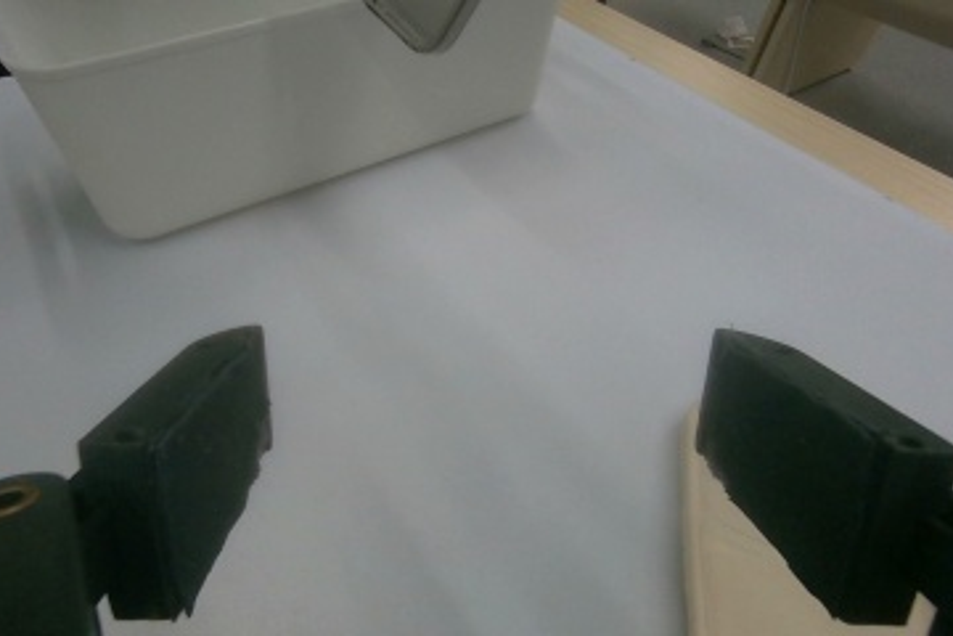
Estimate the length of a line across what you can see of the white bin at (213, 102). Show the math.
Physical size: about 24.3 cm
Edge pixels: (41, 119), (506, 119)
Apparent size = 506 - 41 = 465 px
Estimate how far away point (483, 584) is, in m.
0.185
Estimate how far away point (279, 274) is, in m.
0.274
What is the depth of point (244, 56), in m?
0.243
